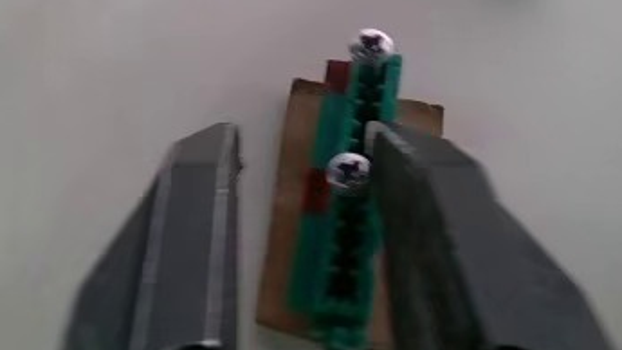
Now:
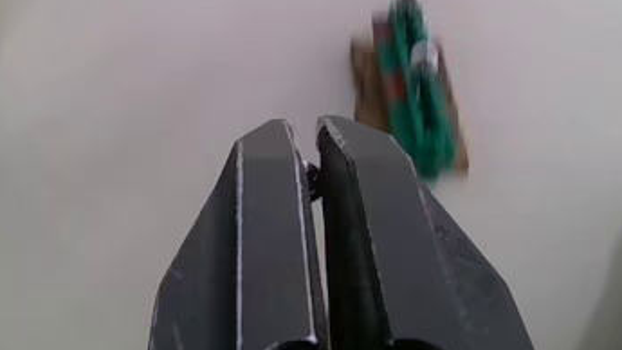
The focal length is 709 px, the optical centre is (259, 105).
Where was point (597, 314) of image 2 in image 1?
out of view
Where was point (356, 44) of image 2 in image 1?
out of view
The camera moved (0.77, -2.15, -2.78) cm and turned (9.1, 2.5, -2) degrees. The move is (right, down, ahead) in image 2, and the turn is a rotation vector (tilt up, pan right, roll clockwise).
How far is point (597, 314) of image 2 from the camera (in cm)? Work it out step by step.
Match in image 1: out of view, so can't triangulate
Estimated depth ~ 15.9 cm
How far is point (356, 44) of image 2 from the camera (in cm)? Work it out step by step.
Match in image 1: out of view, so can't triangulate
Estimated depth ~ 19.1 cm
